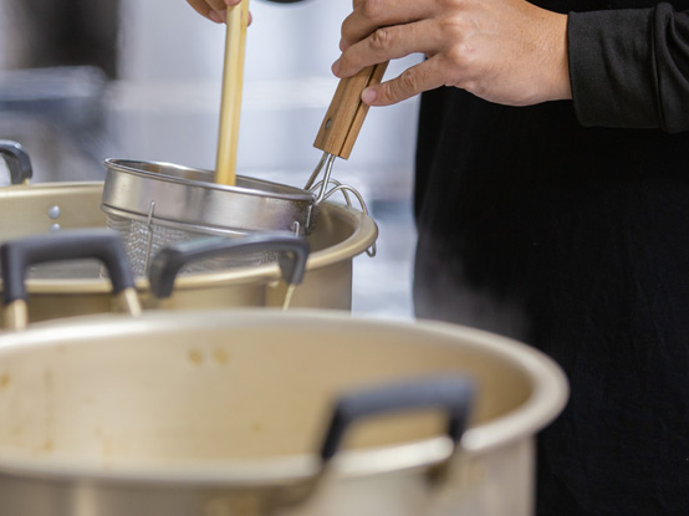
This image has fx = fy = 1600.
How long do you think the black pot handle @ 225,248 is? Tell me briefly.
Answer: Roughly 8.9 cm at its longest.
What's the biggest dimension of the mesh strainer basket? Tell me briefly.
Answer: 14.2 cm.
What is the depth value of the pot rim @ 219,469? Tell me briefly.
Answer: 71.1 cm.
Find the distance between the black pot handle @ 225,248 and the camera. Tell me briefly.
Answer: Somewhere near 89.5 cm.
